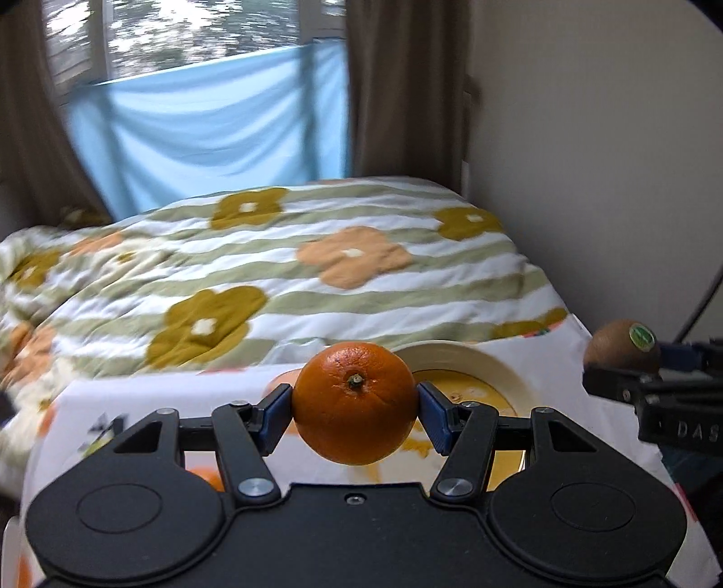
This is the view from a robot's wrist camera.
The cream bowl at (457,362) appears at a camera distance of 347 millimeters.
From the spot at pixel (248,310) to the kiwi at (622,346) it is 675 millimeters.
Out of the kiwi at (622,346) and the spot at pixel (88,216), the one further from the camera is the spot at pixel (88,216).
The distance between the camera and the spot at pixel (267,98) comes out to 1205 millimeters.
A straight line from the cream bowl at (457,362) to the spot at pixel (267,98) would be 1392 millimeters long.
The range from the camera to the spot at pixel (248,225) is 997 millimeters.
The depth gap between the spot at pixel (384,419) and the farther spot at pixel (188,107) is 1010 millimeters.
